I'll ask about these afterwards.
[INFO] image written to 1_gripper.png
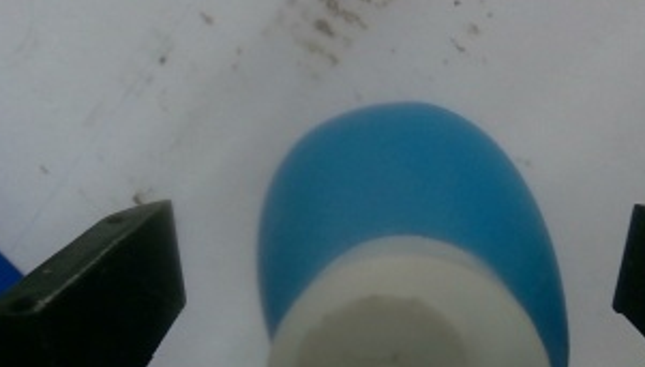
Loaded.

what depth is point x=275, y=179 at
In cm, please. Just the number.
24.0
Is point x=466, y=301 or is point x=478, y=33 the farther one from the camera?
point x=478, y=33
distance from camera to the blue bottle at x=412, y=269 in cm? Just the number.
5.0
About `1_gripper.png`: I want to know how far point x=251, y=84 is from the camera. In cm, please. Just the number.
24.1
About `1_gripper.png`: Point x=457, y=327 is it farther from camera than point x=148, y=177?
No
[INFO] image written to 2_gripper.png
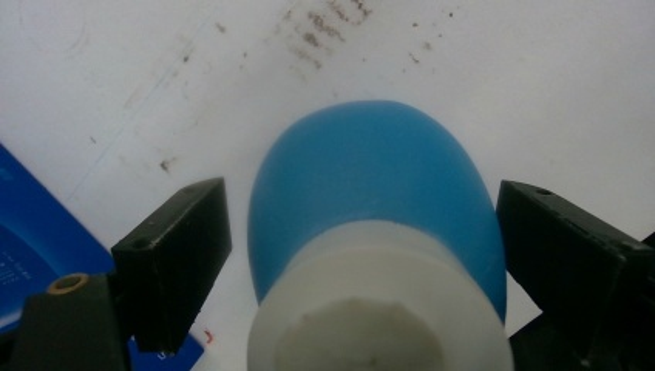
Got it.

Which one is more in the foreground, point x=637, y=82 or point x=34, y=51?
point x=637, y=82
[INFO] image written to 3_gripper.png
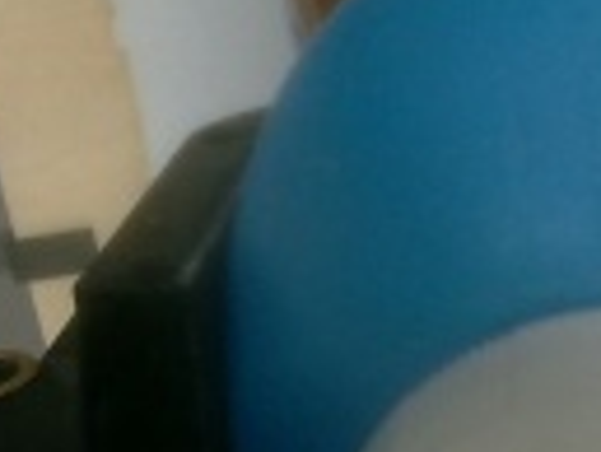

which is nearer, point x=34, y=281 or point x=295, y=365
point x=295, y=365
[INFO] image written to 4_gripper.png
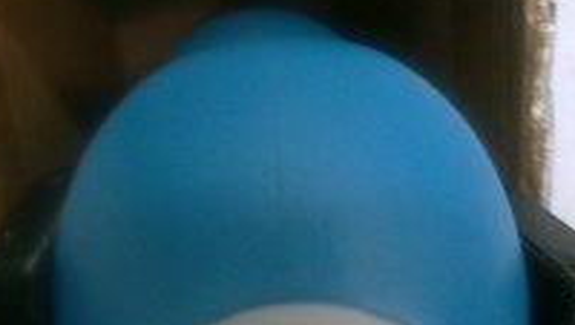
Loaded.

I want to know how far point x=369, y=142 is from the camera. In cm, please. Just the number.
7.4
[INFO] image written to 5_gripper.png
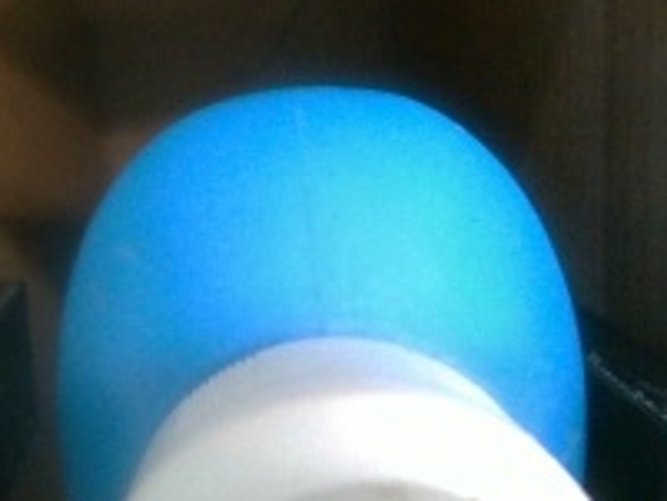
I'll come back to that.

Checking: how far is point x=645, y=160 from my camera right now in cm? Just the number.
9.5
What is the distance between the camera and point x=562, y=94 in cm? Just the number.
11.7
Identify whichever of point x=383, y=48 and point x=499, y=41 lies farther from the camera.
point x=383, y=48
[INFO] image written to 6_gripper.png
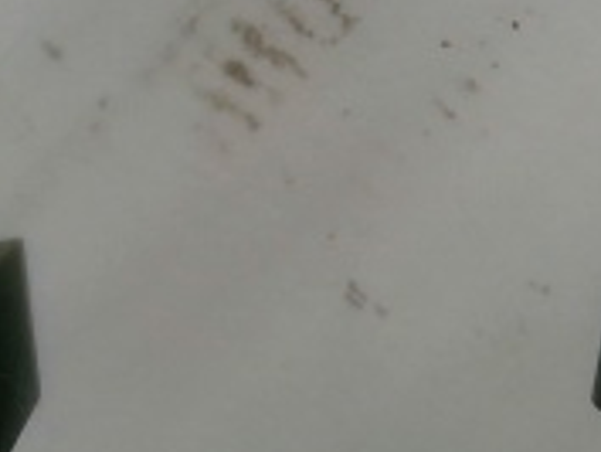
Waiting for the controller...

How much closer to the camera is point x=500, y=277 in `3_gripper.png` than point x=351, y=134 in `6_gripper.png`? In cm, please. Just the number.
17.0
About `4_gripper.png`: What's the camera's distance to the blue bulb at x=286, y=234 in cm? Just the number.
6.8
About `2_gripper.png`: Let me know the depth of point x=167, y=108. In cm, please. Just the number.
23.1
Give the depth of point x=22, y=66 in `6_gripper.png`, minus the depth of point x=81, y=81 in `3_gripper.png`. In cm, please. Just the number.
-23.6
